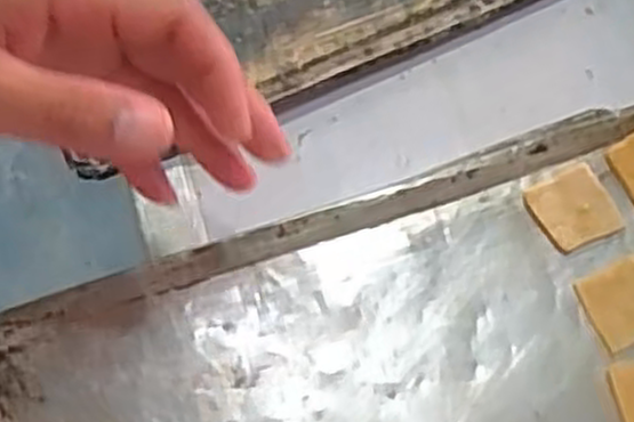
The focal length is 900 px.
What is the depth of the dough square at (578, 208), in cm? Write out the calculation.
Opposite edges: (551, 173), (593, 243)
Physical size ≈ 3.5 cm
Apparent size = √((593 − 551)² + (243 − 173)²) = 82 px
Distance from the camera = focal length × physical size ÷ apparent size = 900 × 3.5 ÷ 82 = 38.4 cm
